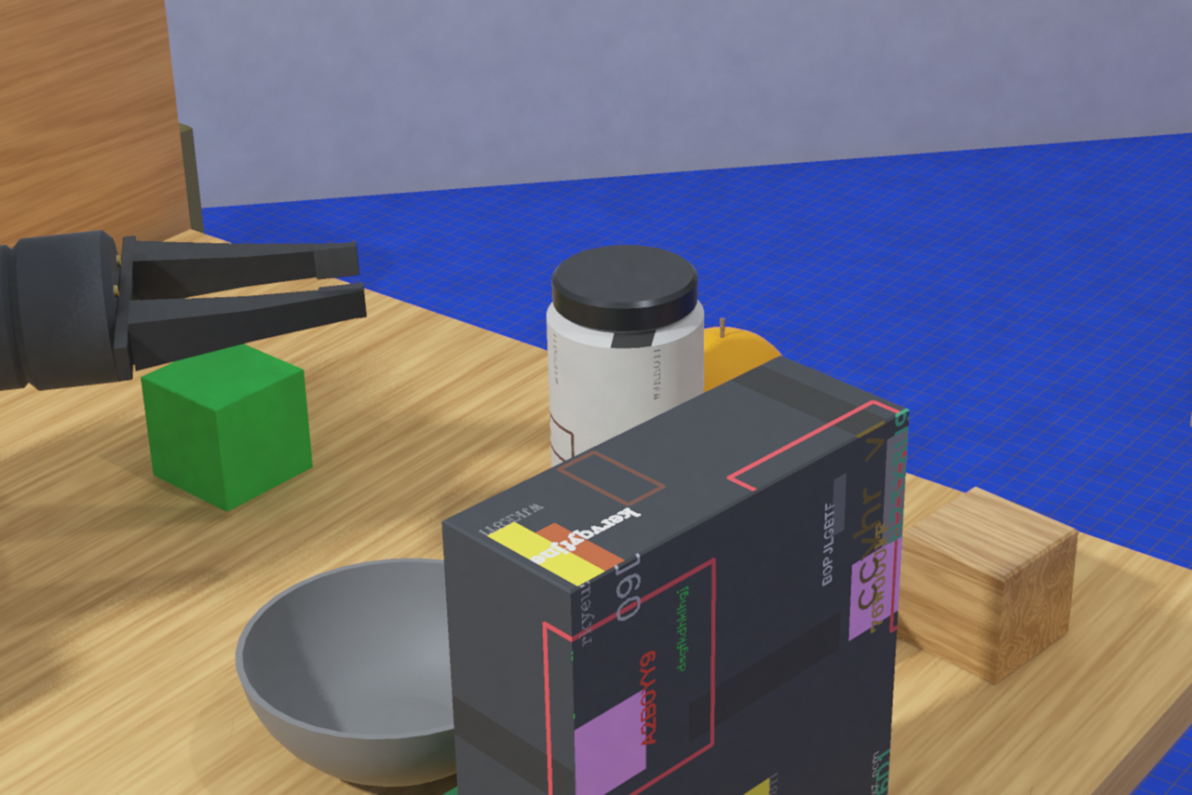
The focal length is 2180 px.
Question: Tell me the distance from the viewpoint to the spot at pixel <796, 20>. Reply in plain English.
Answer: Approximately 3.670 metres.

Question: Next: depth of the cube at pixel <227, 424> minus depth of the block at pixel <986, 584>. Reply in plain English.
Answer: 0.141 metres farther.

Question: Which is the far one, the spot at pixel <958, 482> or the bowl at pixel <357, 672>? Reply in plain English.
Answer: The spot at pixel <958, 482>, I'd say.

